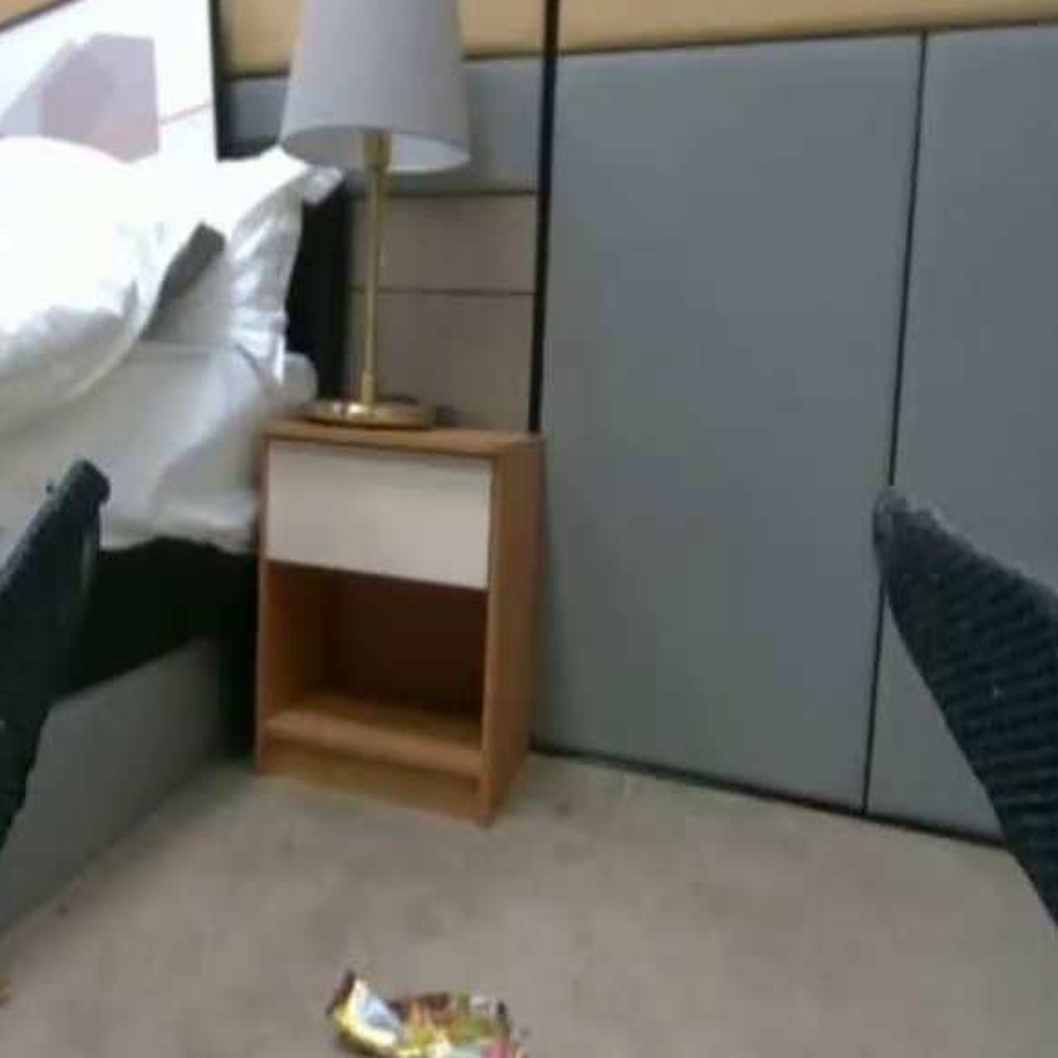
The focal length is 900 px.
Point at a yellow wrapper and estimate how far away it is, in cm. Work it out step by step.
Position in the image: (455, 1036)
Edges: (328, 1003), (524, 1052)
Span in pixels = sqrt((524 - 328)^2 + (1052 - 1003)^2) = 202 px
True span: about 19.4 cm
Distance from the camera = focal length * true span / span in pixels = 900 * 19.4 / 202 = 86.4 cm
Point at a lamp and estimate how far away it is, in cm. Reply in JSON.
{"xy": [376, 87], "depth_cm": 133.2}
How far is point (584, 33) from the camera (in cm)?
145.9
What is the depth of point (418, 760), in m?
1.380
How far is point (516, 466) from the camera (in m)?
1.343
